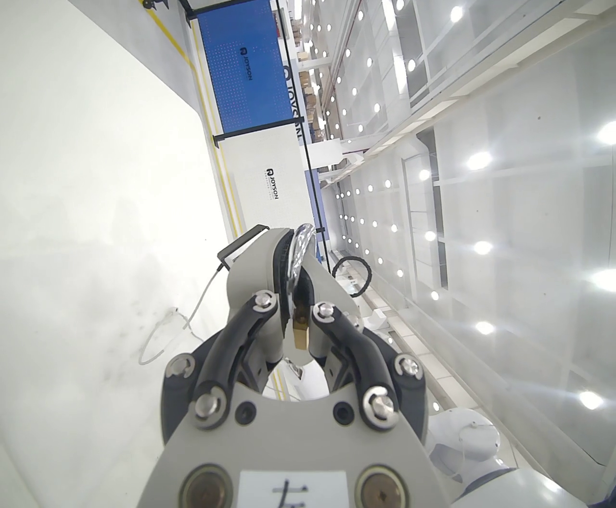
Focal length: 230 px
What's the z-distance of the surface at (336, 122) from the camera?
796.7 cm.
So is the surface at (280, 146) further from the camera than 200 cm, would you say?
Yes
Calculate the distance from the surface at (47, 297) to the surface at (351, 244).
They're about 846.1 cm apart.
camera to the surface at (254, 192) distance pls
298.0 cm, roughly.
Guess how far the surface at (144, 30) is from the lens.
The surface at (144, 30) sits about 151.1 cm away.
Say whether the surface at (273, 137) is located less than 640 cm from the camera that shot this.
Yes
